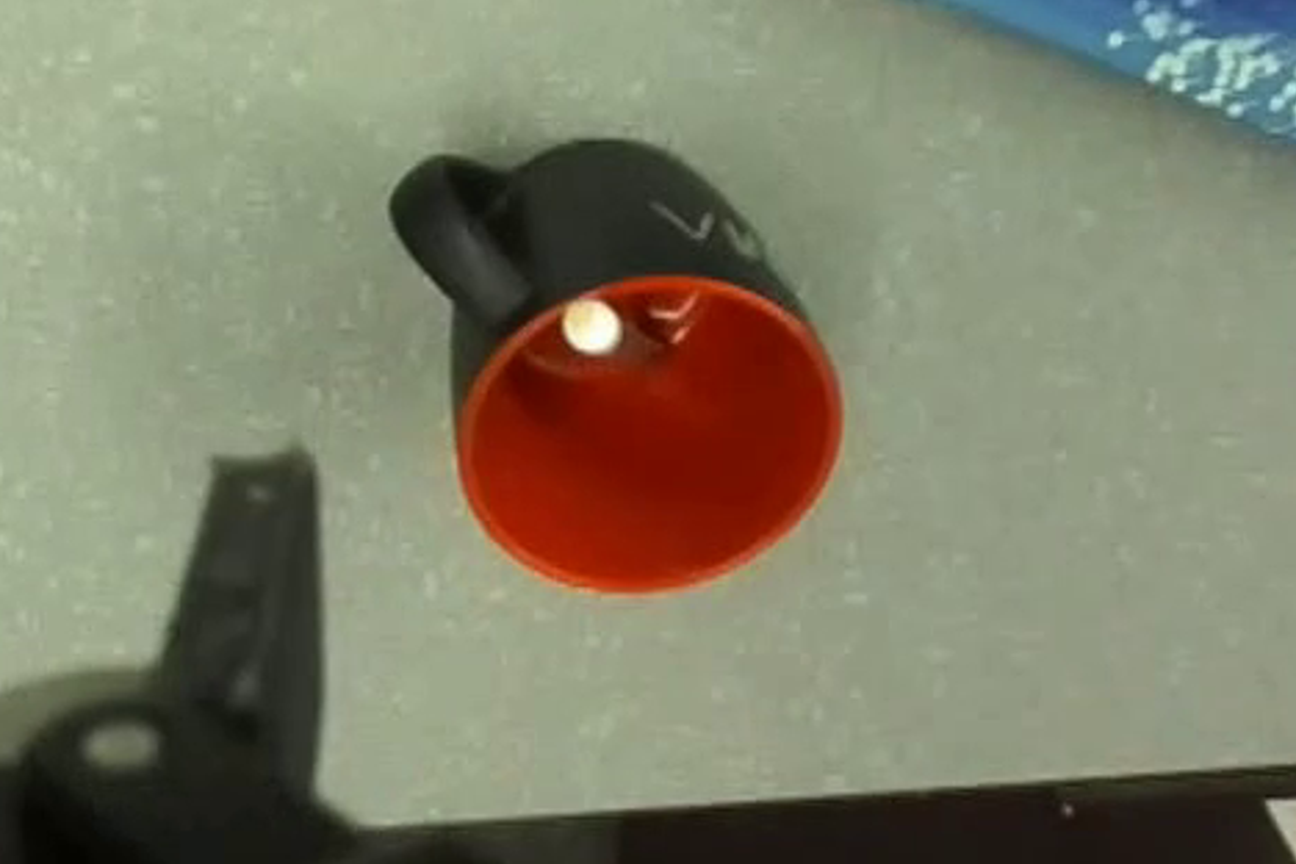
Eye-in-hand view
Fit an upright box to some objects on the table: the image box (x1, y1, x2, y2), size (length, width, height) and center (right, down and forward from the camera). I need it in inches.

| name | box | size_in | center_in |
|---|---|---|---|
| black and orange mug | [390, 138, 842, 595] | [4.4, 3.5, 3.7] | [-0.3, -1.1, 19.3] |

